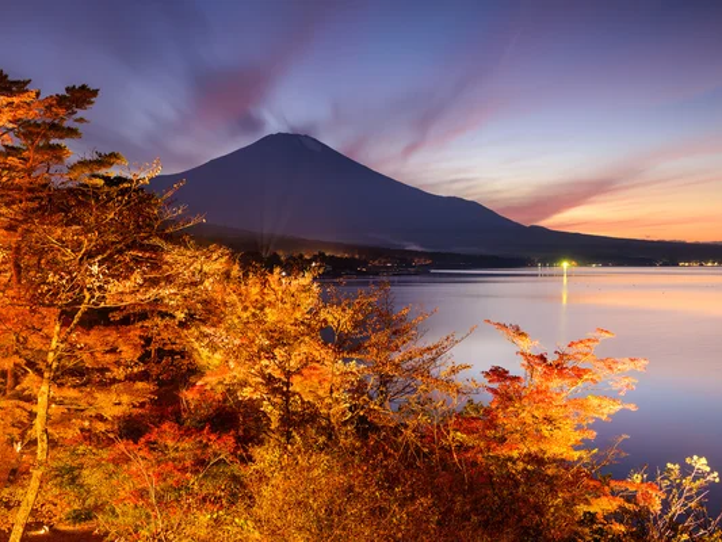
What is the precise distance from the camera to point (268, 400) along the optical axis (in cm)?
1191

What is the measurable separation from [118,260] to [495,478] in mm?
11529

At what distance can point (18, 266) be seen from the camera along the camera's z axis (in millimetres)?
12479

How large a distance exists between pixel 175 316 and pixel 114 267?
14.6 ft

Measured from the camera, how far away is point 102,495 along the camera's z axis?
34.8 feet

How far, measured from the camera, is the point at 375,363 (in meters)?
13.5

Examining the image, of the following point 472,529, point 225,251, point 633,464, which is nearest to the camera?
point 472,529

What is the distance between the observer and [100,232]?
38.6 feet

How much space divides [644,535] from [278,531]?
710 centimetres

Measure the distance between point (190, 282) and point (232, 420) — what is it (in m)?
4.99

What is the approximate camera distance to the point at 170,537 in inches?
280

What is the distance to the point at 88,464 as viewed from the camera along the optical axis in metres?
10.9

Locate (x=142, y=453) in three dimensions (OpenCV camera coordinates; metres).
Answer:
(-4.44, 3.71, 10.45)

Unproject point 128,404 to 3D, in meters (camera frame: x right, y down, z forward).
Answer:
(-5.14, 2.94, 11.31)

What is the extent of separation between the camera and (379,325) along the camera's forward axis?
16044 mm

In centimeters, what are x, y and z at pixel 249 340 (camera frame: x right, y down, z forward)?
(-274, 172, 1264)

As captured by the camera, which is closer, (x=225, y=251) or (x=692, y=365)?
(x=225, y=251)

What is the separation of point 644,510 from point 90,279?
11.2 m

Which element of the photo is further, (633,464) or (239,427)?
(633,464)

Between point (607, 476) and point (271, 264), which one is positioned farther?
point (271, 264)

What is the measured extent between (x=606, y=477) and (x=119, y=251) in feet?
45.6

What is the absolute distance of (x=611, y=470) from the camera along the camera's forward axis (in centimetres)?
1594

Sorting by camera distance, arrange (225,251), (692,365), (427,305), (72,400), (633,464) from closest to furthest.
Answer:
(72,400)
(633,464)
(225,251)
(692,365)
(427,305)
